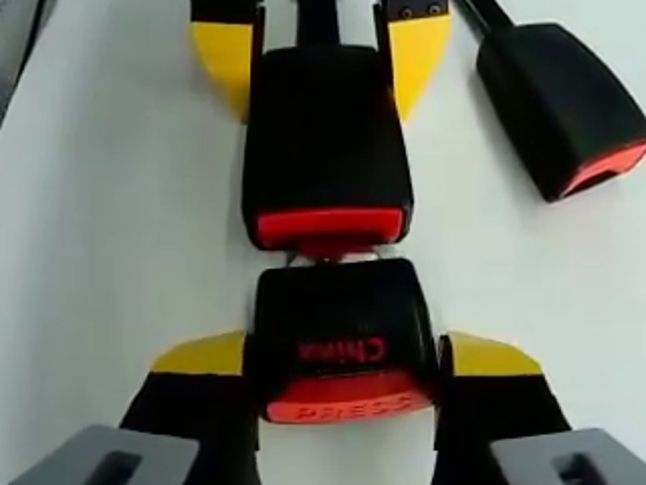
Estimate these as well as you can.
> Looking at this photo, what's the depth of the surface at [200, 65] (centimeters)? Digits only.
17.0
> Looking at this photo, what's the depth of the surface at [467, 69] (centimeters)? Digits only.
17.2
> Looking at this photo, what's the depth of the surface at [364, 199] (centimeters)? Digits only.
11.9
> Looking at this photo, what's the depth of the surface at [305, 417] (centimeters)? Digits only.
11.0
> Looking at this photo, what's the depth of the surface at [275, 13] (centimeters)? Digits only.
18.0
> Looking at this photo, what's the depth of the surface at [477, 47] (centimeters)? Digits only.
17.6
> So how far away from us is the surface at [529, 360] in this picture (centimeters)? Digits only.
9.4
